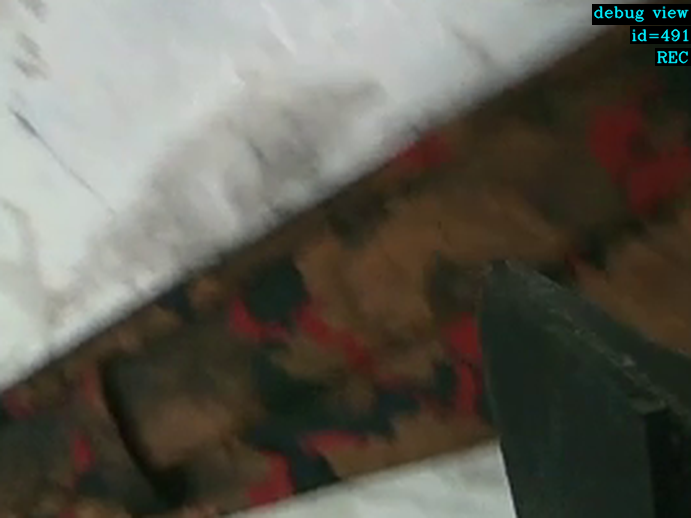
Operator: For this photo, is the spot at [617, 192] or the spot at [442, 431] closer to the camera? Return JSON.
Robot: {"estimate": "spot at [617, 192]"}
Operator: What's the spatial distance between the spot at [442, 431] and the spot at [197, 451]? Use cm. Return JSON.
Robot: {"estimate_cm": 7.3}
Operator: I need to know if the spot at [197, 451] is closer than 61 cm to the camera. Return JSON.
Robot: {"estimate": true}
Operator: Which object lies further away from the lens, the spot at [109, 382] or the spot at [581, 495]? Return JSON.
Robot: {"estimate": "spot at [109, 382]"}
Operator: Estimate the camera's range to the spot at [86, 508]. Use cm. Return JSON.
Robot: {"estimate_cm": 30.8}
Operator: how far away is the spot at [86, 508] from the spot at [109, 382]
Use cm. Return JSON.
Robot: {"estimate_cm": 4.8}
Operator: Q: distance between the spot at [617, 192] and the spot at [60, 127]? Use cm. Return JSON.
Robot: {"estimate_cm": 15.2}
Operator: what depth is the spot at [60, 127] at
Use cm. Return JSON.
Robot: {"estimate_cm": 27.4}
